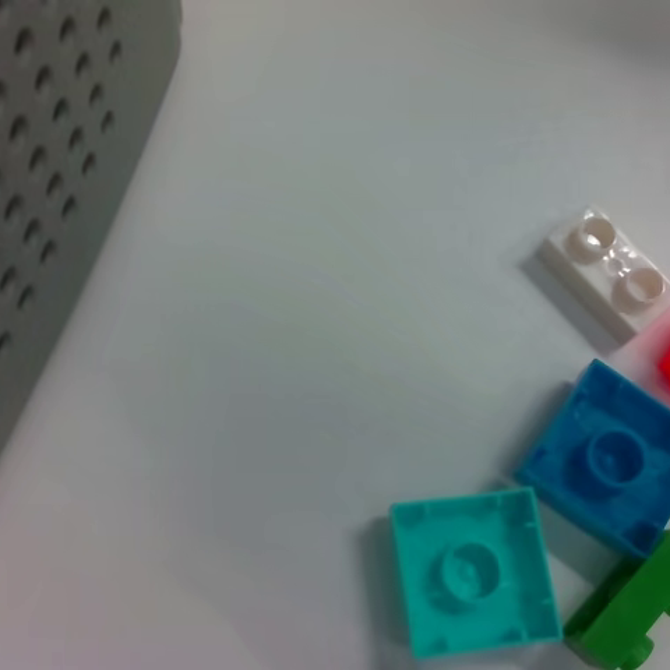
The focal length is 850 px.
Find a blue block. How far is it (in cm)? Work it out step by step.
Position in the image: (476, 585)
Edge pixels: (401, 582), (546, 562)
Apparent span = sqrt((546 - 401)**2 + (582 - 562)**2) = 146 px
Real span ~ 3.1 cm
Distance from the camera = focal length * real span / apparent span = 850 * 3.1 / 146 = 18.0 cm
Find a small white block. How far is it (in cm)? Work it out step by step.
Position in the image: (621, 286)
Edge pixels: (564, 226), (652, 320)
Apparent span = sqrt((652 - 564)**2 + (320 - 226)**2) = 129 px
Real span ~ 2.9 cm
Distance from the camera = focal length * real span / apparent span = 850 * 2.9 / 129 = 19.1 cm
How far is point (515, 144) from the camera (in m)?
0.216
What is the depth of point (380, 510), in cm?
19.2
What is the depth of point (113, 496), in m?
0.193
